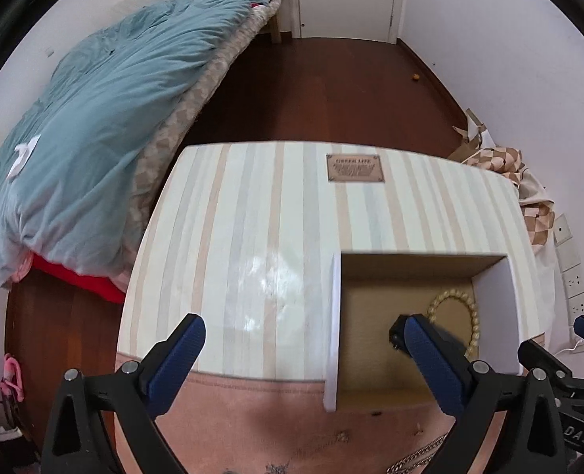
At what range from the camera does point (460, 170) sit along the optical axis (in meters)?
0.300

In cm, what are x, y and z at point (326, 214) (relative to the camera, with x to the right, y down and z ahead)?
(4.0, -2.6, 28.1)

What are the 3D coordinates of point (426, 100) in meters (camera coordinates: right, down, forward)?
(0.780, -0.819, 1.112)

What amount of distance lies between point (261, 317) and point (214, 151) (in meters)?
0.254

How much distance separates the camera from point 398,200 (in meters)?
0.283

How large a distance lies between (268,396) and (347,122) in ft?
3.634

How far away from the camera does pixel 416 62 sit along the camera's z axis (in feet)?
4.320

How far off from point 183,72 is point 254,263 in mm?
441

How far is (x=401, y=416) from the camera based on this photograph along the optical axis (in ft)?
0.572

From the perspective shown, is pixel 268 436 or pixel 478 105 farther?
pixel 478 105

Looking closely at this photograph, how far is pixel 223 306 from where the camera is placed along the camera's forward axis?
0.242 metres

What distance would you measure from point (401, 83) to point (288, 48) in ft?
3.127

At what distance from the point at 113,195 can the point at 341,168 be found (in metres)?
0.322

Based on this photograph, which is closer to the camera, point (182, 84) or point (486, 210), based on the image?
point (486, 210)

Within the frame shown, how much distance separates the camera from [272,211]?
0.946 feet

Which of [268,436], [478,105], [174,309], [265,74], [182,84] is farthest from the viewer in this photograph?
[265,74]

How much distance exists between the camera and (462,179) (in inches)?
11.51

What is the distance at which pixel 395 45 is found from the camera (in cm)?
155.5

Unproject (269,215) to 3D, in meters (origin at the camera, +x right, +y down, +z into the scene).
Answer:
(-0.027, -0.026, 0.286)

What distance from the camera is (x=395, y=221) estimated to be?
27.1 centimetres

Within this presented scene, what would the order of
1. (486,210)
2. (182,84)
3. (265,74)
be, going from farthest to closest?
(265,74) > (182,84) > (486,210)

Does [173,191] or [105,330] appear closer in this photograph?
[173,191]

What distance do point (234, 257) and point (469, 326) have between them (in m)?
0.279
